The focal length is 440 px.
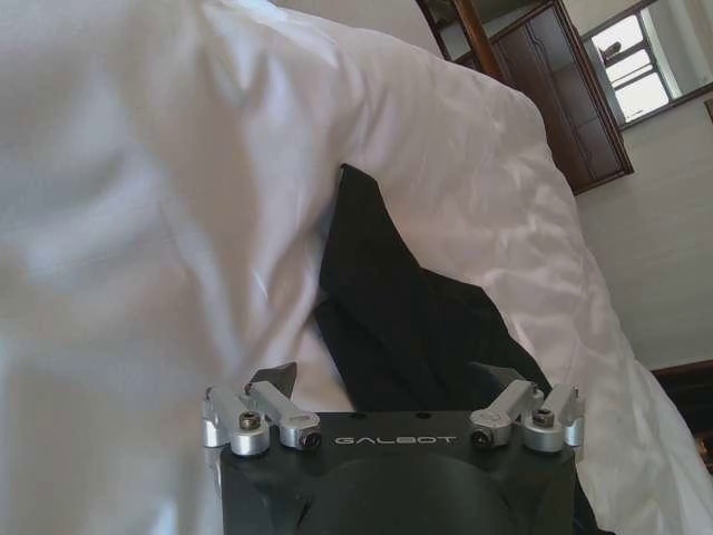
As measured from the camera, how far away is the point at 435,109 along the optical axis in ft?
1.380

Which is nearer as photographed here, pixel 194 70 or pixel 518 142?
pixel 194 70

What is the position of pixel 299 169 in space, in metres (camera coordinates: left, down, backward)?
(0.032, -0.055, -0.231)

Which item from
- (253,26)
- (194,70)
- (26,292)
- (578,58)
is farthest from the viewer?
(578,58)

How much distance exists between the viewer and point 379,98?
0.299 meters

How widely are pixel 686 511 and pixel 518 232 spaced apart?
93.6cm

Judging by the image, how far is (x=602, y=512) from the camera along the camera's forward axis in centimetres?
52.7

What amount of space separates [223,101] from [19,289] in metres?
0.111

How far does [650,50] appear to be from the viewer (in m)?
2.782

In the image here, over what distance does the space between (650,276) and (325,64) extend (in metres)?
3.646

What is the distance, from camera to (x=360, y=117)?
27.7 centimetres

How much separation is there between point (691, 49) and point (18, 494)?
3657mm

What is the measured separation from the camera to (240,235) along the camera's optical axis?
199 millimetres

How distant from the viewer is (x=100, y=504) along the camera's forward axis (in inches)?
5.14

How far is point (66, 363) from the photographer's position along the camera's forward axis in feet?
0.417

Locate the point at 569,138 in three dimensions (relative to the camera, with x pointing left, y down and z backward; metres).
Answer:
(-1.317, -0.843, -2.732)

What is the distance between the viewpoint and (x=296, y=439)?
0.123m

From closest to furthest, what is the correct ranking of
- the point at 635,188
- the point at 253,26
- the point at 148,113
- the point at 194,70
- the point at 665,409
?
the point at 148,113, the point at 194,70, the point at 253,26, the point at 665,409, the point at 635,188

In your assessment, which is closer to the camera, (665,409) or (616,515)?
(616,515)

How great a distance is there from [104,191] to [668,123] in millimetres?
3598

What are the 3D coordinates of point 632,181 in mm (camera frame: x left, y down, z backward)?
(-1917, -649, -3063)

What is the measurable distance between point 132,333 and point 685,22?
3.615m
